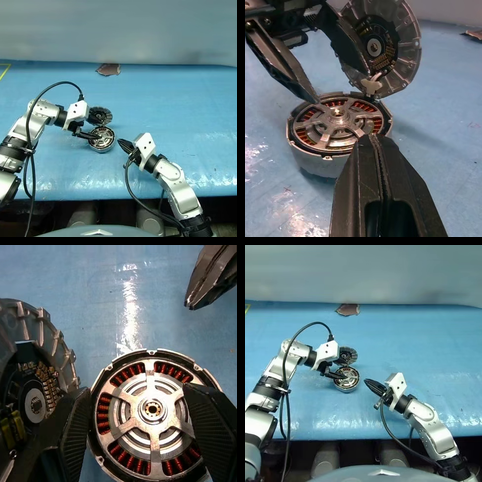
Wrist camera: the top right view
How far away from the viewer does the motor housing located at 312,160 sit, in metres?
The depth is 0.147 metres.
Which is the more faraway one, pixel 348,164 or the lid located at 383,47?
The lid located at 383,47 is deeper.
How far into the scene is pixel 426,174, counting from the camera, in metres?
About 0.172 metres.
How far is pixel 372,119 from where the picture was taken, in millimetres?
It's about 183 millimetres away.
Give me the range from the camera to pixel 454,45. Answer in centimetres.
Looks like 41.5 centimetres.
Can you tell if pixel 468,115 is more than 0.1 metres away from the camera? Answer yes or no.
Yes.
